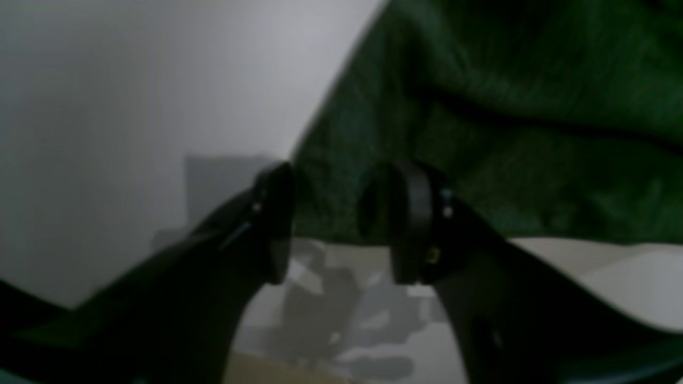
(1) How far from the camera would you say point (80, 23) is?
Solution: It's 0.126 metres away.
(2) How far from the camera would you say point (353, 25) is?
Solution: It's 0.119 metres away.
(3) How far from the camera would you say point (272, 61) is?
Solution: It's 0.125 metres away.
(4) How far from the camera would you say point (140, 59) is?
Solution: It's 0.129 metres away.
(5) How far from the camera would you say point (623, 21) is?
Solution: It's 0.118 metres away.
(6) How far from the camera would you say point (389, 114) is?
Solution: It's 0.128 metres away.
